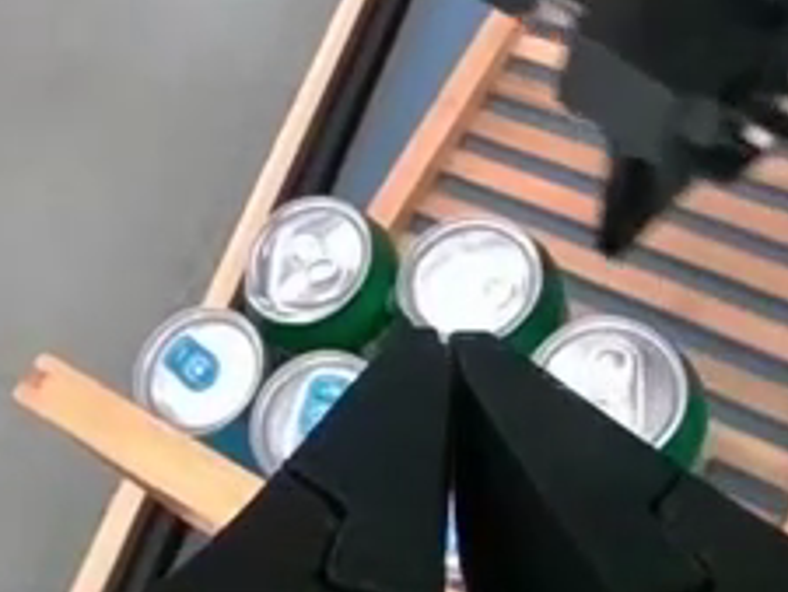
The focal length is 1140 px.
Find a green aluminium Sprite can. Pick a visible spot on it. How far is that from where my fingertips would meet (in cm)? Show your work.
Where the fingertips would meet: at (441, 383), depth ~ 11.0 cm
Green aluminium Sprite can: at (320, 260), depth ~ 44.7 cm
Forward = object depth - fingertip depth = 44.7 - 11.0 = 33.7 cm
Right of the fingertips ~ -1.6 cm
Down from the fingertips ~ 1.1 cm
Distance = sqrt(forward**2 + right**2 + down**2) = sqrt(33.7**2 + (-1.6)**2 + 1.1**2) = 33.8 cm
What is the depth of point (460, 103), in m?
0.612
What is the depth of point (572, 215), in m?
0.571
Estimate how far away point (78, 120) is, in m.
1.954
